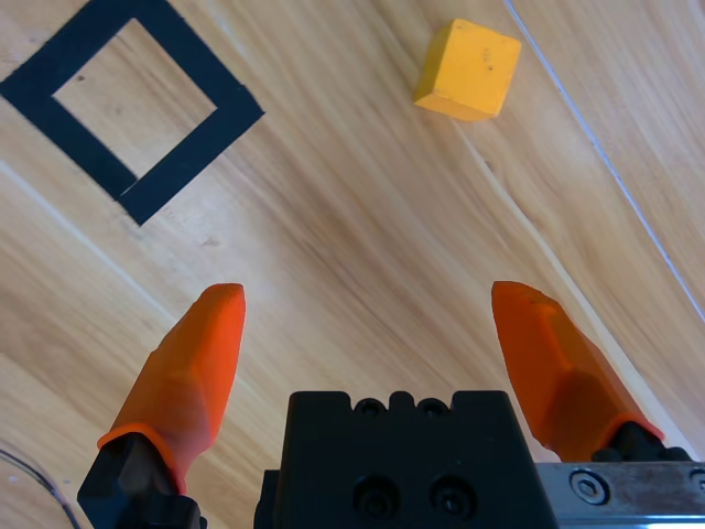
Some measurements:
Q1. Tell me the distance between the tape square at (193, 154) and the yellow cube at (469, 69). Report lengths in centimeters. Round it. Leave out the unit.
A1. 16

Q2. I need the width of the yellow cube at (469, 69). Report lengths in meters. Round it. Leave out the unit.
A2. 0.05

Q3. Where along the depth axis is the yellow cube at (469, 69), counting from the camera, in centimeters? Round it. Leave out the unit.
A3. 23

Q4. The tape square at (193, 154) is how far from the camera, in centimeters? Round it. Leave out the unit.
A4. 26

